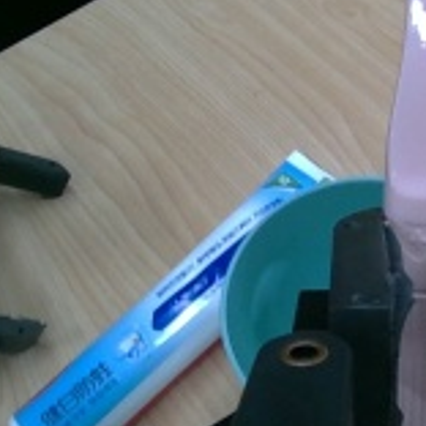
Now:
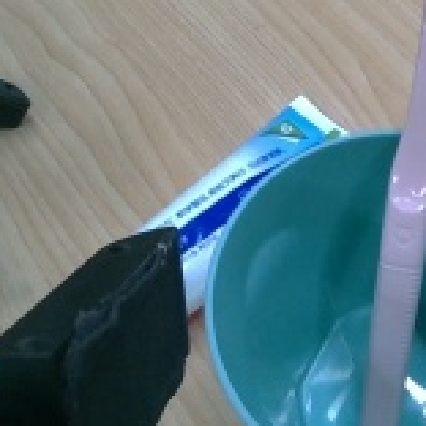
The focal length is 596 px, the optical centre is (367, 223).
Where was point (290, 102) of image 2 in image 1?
[287, 156]
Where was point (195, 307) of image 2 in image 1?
[215, 338]
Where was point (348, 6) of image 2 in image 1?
[332, 69]
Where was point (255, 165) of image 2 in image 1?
[259, 213]
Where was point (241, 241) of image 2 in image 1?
[244, 278]
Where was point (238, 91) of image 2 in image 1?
[243, 150]
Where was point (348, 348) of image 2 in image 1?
hidden
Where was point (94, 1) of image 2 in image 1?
[117, 82]
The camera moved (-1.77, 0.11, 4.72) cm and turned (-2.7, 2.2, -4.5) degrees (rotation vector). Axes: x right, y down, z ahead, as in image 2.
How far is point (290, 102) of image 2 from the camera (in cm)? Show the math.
Same point in image 1: (287, 156)
Lens distortion: small
Without the rotation = (287, 156) rotated by (2.7, -2.2, 4.5) degrees = (270, 120)
Shift in x = 270 − 290 = -20 px
Pixels from centre = 270 − 367 = -97 px
Depth = (focal length × move right − pixels from centre × move ahead) / shift = (596 × (-1.77) − (-97) × 4.72) / (-20) = (-1054.92 − (-457.84)) / (-20) = -597.08 / (-20) = 29.9 cm
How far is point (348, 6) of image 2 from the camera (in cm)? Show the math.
Same point in image 1: (332, 69)
Lens distortion: small
Without the rotation = (332, 69) rotated by (2.7, -2.2, 4.5) degrees = (322, 35)
Shift in y = 35 − 6 = 29 px
Pixels from centre = 35 − 223 = -188 px
Depth = (focal length × move down − pixels from centre × move ahead) / shift = (596 × 0.11 − (-188) × 4.72) / 29 = (65.56 − (-887.36)) / 29 = 952.92 / 29 = 32.9 cm
